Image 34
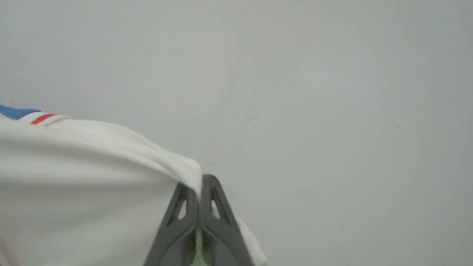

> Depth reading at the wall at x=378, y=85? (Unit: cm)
39.3 cm
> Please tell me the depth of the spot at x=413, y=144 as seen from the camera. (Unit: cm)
39.6 cm
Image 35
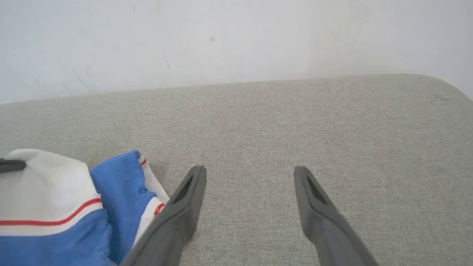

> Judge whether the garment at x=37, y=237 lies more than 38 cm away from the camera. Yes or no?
no
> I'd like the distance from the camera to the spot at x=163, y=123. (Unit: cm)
34.4 cm
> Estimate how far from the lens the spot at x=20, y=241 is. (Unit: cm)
20.6 cm
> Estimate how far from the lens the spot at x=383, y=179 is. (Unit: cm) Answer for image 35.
21.8 cm
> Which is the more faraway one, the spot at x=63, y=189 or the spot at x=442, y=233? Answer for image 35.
the spot at x=63, y=189
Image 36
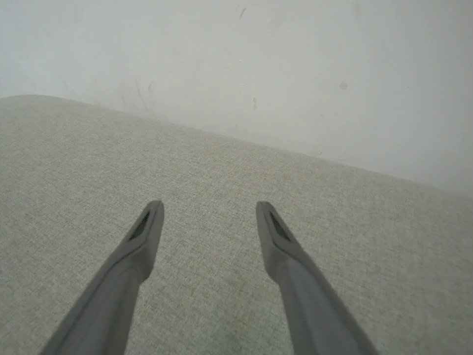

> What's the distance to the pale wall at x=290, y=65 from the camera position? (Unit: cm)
35.2 cm
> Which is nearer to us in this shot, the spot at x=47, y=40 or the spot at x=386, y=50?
the spot at x=386, y=50
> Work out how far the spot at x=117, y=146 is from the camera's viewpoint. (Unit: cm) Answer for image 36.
26.1 cm
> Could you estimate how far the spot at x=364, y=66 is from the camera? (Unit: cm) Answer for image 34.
39.3 cm
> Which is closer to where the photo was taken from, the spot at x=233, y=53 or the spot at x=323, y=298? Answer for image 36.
the spot at x=323, y=298
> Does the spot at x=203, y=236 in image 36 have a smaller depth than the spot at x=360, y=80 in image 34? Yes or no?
yes
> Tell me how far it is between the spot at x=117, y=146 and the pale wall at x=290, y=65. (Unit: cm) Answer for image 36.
26.2 cm
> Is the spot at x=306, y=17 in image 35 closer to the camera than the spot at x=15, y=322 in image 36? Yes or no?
no
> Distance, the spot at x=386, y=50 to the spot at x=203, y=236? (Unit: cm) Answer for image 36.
30.7 cm
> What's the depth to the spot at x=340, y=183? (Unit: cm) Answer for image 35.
22.0 cm
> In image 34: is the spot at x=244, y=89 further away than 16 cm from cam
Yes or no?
yes
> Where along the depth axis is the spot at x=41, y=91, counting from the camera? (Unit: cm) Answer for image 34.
34.5 cm
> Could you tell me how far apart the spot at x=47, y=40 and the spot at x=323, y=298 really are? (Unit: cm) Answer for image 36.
75.5 cm
